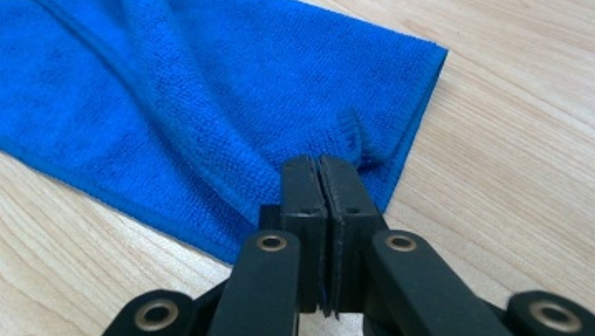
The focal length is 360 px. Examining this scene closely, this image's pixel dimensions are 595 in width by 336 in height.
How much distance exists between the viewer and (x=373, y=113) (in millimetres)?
159

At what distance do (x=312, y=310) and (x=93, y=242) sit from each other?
9.9 cm

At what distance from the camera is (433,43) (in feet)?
0.585

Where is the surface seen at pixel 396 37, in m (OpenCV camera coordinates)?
(0.049, -0.065, 0.179)

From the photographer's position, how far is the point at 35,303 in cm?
12.4

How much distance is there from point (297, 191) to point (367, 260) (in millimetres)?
24

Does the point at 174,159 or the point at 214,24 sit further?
the point at 214,24

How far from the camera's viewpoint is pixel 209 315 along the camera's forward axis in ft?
0.200

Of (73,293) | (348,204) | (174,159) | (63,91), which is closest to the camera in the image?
(348,204)

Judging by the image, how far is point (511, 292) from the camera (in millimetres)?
131

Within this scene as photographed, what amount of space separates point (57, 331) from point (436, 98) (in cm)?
18.2

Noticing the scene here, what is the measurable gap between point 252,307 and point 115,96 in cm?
15.1

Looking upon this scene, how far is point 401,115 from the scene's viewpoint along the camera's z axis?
16.0cm

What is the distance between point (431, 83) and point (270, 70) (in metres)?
0.077

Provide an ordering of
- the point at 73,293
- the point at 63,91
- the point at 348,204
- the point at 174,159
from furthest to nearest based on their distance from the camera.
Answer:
the point at 63,91 > the point at 174,159 > the point at 73,293 > the point at 348,204

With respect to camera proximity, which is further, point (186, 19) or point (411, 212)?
point (186, 19)

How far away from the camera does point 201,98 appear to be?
135 millimetres

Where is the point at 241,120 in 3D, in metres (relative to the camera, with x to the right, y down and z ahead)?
(-0.025, -0.021, 0.158)

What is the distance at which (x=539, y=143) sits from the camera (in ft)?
0.534

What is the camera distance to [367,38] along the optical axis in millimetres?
178

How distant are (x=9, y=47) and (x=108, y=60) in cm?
6.1

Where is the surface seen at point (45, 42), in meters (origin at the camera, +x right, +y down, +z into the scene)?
(-0.136, -0.068, 0.187)

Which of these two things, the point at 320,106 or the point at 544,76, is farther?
the point at 544,76
